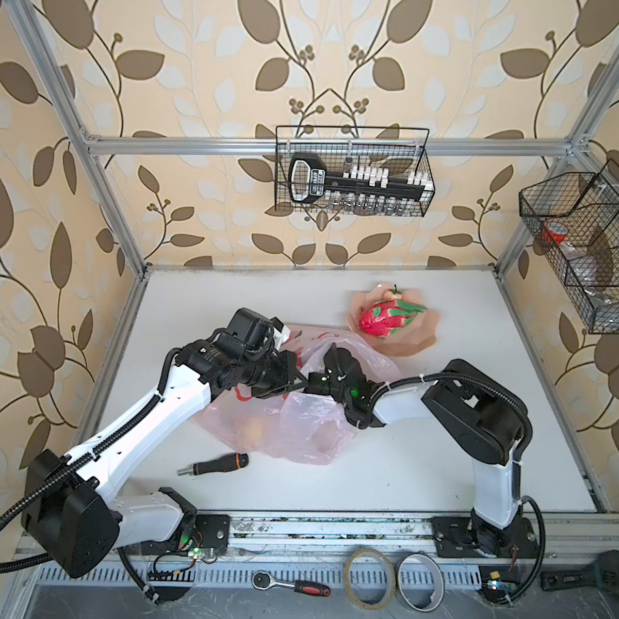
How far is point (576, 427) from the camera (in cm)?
94.2
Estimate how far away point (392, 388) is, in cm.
67.0
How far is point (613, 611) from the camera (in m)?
0.680
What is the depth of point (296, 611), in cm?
68.5
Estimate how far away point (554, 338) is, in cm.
101.8
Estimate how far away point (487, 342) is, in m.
1.041
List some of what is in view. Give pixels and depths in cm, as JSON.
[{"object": "red-capped plastic bottle", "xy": [589, 251], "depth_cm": 84.0}, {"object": "red-handled ratchet wrench", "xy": [261, 580], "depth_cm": 69.5}, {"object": "black adjustable wrench", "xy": [605, 573], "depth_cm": 70.7}, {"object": "clear tape roll", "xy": [390, 566], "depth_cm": 68.4}, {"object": "grey tape roll", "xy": [440, 580], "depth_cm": 71.0}, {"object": "black socket set holder", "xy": [311, 180], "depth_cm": 85.6}]
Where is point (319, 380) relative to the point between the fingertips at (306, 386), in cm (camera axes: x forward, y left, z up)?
5.1, -2.9, 0.0
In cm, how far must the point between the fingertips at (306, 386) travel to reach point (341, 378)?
7.8
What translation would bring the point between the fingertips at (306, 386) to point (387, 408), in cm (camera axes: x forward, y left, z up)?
-7.7, -14.3, -2.4
